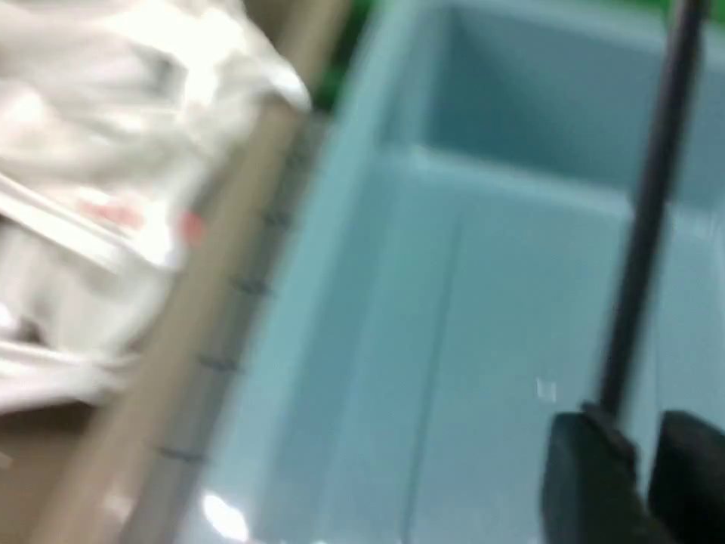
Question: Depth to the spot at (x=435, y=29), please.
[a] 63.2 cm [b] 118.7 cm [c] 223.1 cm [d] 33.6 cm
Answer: d

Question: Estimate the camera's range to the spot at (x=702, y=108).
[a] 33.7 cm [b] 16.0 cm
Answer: a

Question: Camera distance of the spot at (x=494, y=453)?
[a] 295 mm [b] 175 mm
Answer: a

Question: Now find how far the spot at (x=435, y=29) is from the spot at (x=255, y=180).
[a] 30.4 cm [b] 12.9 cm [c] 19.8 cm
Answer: b

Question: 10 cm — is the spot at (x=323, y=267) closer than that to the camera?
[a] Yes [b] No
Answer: b

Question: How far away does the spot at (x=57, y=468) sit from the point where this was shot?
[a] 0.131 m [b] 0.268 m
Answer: b

